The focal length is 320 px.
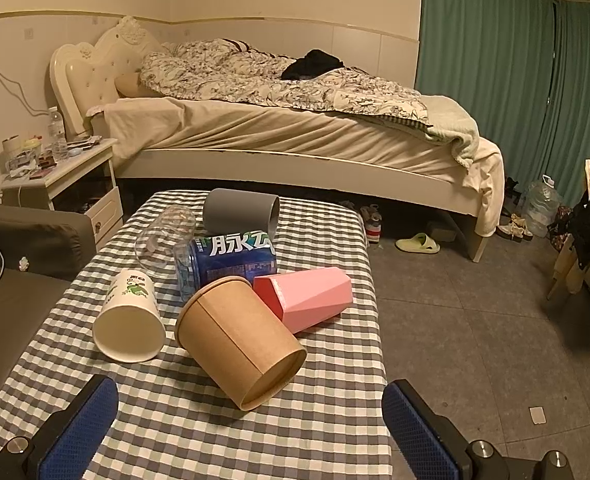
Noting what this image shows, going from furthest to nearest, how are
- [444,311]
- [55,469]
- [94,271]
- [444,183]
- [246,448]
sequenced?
[444,183]
[444,311]
[94,271]
[246,448]
[55,469]

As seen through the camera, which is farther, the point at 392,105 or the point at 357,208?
the point at 357,208

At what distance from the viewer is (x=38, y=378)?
221 millimetres

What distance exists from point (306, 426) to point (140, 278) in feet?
0.727

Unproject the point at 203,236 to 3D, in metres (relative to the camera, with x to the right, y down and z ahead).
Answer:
(-0.138, -0.007, 0.471)

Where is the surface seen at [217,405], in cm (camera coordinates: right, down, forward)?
(-6.6, 14.4, 24.6)

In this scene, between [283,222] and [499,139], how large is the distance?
3075 millimetres

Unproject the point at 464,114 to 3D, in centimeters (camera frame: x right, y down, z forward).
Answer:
(88.3, -67.1, 138.3)

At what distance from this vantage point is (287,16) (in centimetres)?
218.5

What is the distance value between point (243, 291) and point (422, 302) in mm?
1096

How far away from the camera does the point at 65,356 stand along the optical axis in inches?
10.01

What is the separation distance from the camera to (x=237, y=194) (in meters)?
0.448

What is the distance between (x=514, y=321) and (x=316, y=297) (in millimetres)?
1321

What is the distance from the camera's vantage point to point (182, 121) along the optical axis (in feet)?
4.052

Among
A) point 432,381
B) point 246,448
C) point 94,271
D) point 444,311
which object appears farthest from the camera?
point 444,311

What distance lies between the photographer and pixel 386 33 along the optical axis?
2.210 meters

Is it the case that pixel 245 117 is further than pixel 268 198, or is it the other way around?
pixel 245 117

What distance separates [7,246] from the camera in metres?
0.618

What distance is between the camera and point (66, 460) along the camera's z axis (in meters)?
0.051

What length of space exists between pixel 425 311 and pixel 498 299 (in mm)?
486

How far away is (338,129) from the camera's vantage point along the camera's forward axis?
1.234m

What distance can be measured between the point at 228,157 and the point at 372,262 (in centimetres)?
76.0
